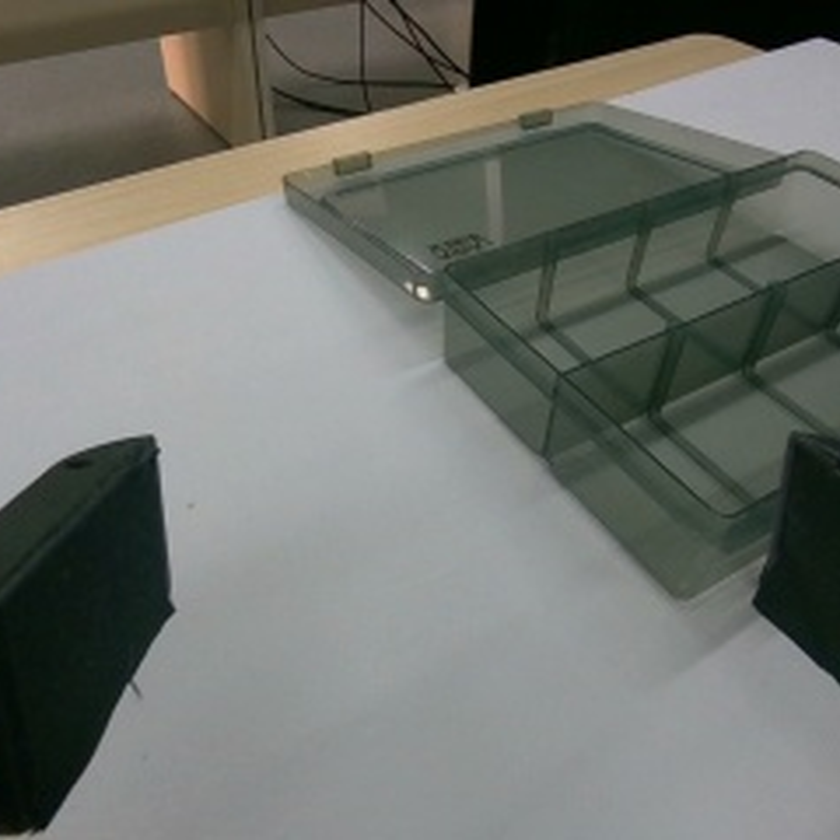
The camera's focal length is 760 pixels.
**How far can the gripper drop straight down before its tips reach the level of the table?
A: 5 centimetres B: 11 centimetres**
B

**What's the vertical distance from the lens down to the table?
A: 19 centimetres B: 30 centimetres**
A

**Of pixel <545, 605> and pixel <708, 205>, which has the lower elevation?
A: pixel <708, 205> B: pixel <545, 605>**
B

